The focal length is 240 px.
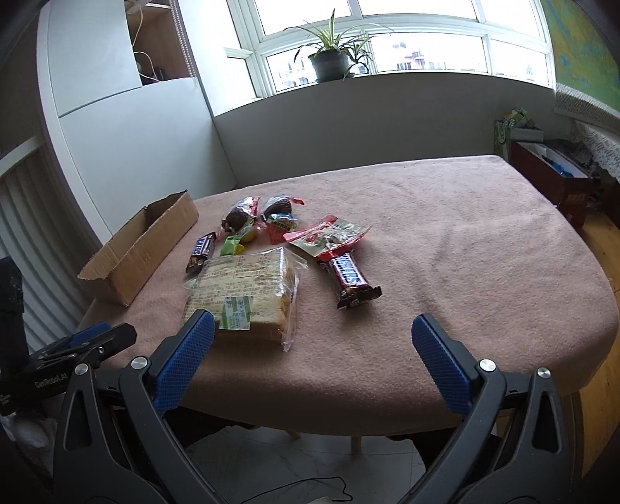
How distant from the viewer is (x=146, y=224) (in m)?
0.463

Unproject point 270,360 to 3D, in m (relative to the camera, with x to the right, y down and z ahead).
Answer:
(-0.032, 0.092, 0.173)

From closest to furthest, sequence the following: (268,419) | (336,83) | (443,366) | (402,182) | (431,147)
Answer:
(443,366) → (268,419) → (402,182) → (336,83) → (431,147)

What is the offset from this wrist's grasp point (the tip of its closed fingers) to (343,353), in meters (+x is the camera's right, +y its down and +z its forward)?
(0.023, 0.045, 0.036)

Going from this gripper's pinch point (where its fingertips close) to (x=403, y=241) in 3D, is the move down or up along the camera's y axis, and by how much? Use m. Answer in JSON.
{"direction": "up", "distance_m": 0.040}

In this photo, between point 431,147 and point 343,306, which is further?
point 431,147

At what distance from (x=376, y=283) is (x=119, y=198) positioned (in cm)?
58.5

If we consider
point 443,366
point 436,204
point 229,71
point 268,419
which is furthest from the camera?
point 229,71

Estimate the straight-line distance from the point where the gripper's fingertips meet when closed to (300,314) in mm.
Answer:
82

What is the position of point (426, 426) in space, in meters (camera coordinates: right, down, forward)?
(0.086, 0.135, 0.123)

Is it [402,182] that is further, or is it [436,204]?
[402,182]

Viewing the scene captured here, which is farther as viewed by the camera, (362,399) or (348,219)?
(348,219)

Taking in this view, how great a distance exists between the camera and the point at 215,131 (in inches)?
32.58

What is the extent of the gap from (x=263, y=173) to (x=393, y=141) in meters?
0.522

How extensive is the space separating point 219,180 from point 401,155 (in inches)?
27.38

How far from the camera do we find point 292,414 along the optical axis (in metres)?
0.150

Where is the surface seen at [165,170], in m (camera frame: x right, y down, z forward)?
(-0.430, -0.220, 0.586)

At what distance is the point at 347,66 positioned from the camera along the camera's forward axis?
65.6 centimetres

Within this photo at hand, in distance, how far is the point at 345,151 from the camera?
822mm

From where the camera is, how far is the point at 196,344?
86 mm

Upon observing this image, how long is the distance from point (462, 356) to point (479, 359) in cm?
9.6

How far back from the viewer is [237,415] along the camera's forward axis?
0.168 meters

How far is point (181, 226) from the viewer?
396mm

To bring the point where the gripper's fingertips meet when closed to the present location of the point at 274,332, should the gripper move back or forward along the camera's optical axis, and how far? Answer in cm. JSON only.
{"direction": "forward", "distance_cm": 4.3}

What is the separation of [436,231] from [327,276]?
0.134 m

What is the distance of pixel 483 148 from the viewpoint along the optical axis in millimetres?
693

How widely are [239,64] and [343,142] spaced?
95.9 centimetres
